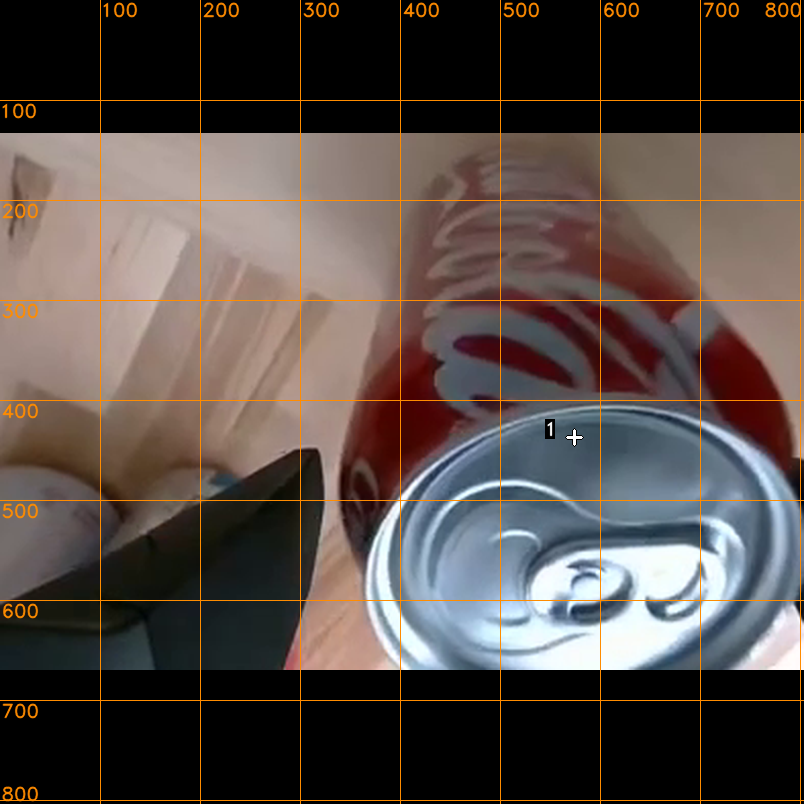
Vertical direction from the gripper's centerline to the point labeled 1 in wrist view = Up.
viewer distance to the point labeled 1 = 3 inches.
